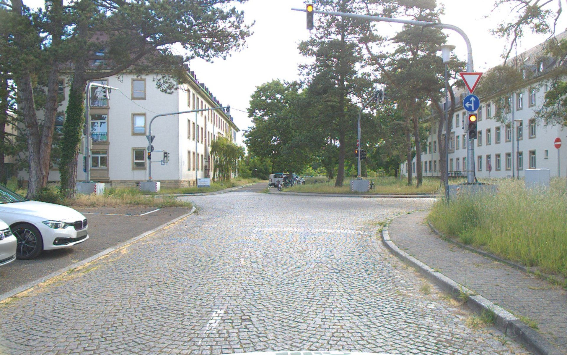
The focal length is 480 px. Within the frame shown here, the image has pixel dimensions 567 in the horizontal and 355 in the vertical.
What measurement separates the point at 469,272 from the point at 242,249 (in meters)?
4.63

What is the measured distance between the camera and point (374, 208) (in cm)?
2272

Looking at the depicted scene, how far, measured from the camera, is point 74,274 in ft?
27.2

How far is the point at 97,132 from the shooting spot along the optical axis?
173 ft

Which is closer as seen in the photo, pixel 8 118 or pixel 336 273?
pixel 336 273

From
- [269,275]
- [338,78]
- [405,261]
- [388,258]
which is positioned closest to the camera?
[269,275]

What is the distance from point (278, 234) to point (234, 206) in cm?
1200

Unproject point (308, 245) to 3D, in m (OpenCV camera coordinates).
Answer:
(0.45, 1.51, 10.69)

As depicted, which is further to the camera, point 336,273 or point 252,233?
point 252,233

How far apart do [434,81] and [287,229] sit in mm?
24945

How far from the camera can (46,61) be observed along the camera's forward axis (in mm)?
16812

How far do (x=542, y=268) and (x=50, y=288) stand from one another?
729 cm

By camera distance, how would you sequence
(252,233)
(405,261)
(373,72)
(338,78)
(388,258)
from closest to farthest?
1. (405,261)
2. (388,258)
3. (252,233)
4. (373,72)
5. (338,78)

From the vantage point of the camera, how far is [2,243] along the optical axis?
726cm

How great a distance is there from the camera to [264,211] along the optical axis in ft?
68.1

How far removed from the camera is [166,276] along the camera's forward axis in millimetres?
7489

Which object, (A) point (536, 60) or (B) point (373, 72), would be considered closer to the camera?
(A) point (536, 60)

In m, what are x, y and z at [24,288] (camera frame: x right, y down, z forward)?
(-3.83, 1.57, 6.91)

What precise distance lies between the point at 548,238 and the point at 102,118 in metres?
53.5

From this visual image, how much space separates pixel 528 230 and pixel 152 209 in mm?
16298

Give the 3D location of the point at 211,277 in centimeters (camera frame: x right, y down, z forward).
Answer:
(-120, 151, 739)

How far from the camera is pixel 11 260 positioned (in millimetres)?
7381

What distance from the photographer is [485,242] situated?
9.19 metres
